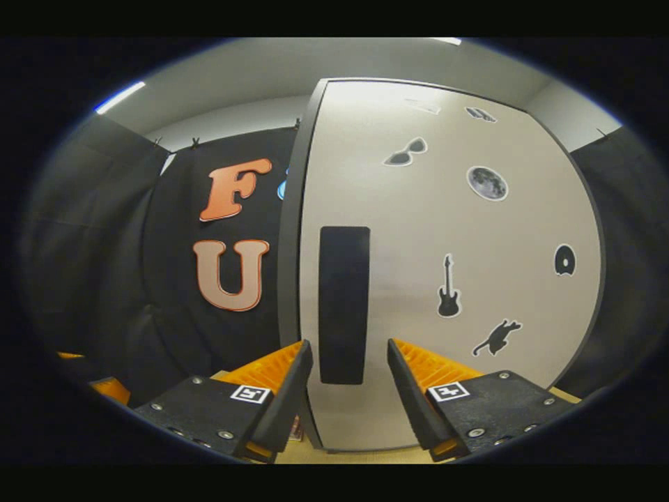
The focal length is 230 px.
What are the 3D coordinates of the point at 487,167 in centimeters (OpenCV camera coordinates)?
(16.4, -10.5, 18.2)

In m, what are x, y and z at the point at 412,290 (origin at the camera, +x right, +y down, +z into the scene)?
(0.064, 0.037, 0.171)

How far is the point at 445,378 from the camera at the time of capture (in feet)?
0.267

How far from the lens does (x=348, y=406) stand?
158 mm

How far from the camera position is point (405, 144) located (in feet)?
0.648

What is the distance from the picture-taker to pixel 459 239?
0.569 feet

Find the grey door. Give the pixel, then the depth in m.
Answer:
[456,231], 0.175 m

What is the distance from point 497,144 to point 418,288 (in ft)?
0.742

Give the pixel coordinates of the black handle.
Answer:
(343, 303)

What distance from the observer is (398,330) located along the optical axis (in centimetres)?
16.7

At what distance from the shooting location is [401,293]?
0.172 m

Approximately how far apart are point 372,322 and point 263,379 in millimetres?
105

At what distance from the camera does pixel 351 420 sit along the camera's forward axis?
0.509ft

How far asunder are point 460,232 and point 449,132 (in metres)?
0.140

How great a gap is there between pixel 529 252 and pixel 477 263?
0.073 metres

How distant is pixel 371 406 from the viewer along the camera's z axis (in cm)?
15.6
